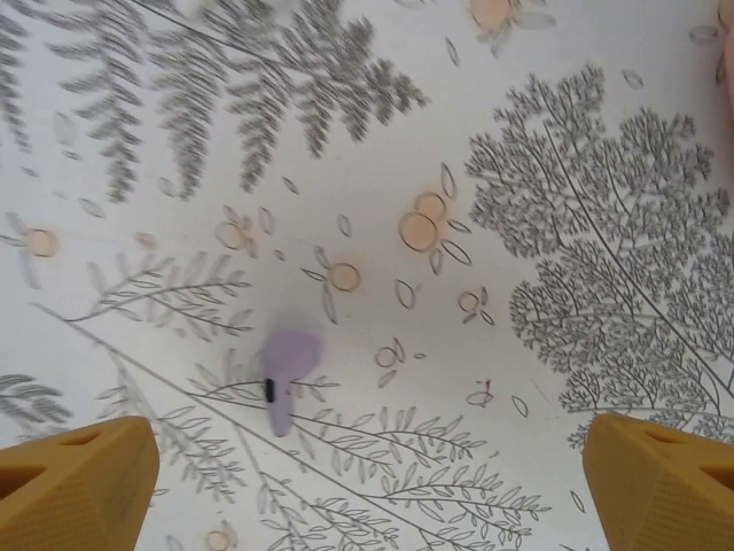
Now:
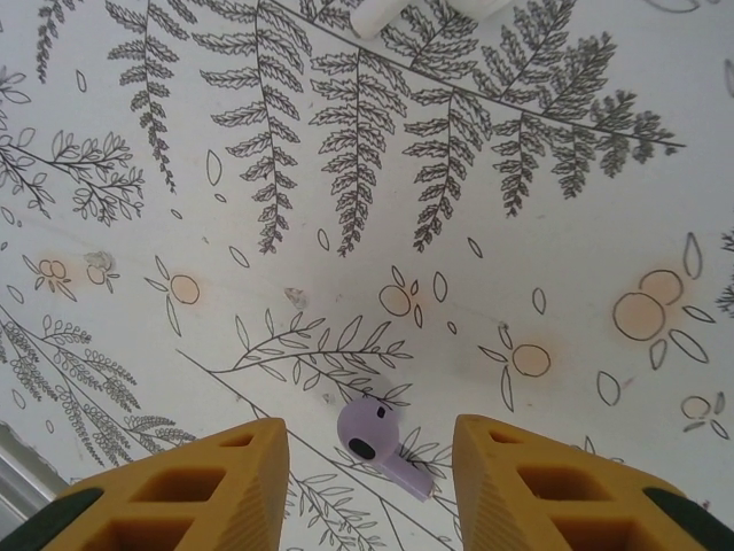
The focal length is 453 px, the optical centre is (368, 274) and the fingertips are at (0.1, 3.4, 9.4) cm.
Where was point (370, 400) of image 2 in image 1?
[217, 329]
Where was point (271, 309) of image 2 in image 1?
[123, 254]
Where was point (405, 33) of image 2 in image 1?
[219, 15]
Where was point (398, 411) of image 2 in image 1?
[243, 336]
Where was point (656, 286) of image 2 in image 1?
[427, 206]
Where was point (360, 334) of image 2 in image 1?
[204, 269]
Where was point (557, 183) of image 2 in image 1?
[347, 130]
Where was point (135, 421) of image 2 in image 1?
out of view
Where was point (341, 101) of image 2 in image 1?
[173, 70]
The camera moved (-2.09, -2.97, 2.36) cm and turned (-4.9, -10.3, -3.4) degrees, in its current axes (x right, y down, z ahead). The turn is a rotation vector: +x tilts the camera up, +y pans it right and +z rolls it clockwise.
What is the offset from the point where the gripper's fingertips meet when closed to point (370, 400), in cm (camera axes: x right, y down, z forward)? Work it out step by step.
Match in image 1: (217, 329)
Lens distortion: small
Without the rotation = (217, 329) rotated by (4.9, 10.3, 3.4) degrees = (302, 282)
Shift in y = 282 - 400 = -118 px
Pixels from centre = 282 - 274 = 8 px
Depth = (focal length * move down - pixels from centre * move ahead) / shift = (453 * (-2.97) - 8 * 2.36) / (-118) = (-1345.41 - 18.88) / (-118) = -1364.29 / (-118) = 11.6 cm
Right of the camera = (x - centre x) * depth / focal length = (370 - 368) * 11.6 / 453 = 0.1 cm
Down from the camera = (y - centre y) * depth / focal length = (400 - 274) * 11.6 / 453 = 3.2 cm
From the fingertips = (right, down, depth) - fingertips = (0.1, 3.2, 11.6) - (0.1, 3.4, 9.4) = (0.0, -0.2, 2.2) cm
Between the fingers? no
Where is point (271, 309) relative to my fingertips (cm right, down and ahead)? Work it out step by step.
Match in image 1: (123, 254)
Lens distortion: small
Without the rotation = (123, 254) rotated by (4.9, 10.3, 3.4) degrees = (221, 207)
Shift in y = 207 - 309 = -102 px
Pixels from centre = 207 - 274 = -67 px
Depth = (focal length * move down - pixels from centre * move ahead) / shift = (453 * (-2.97) - (-67) * 2.36) / (-102) = (-1345.41 - (-158.12)) / (-102) = -1187.29 / (-102) = 11.6 cm
Right of the camera = (x - centre x) * depth / focal length = (271 - 368) * 11.6 / 453 = -2.5 cm
Down from the camera = (y - centre y) * depth / focal length = (309 - 274) * 11.6 / 453 = 0.9 cm
From the fingertips = (right, down, depth) - fingertips = (-2.5, 0.9, 11.6) - (0.1, 3.4, 9.4) = (-2.6, -2.5, 2.2) cm
Between the fingers? no
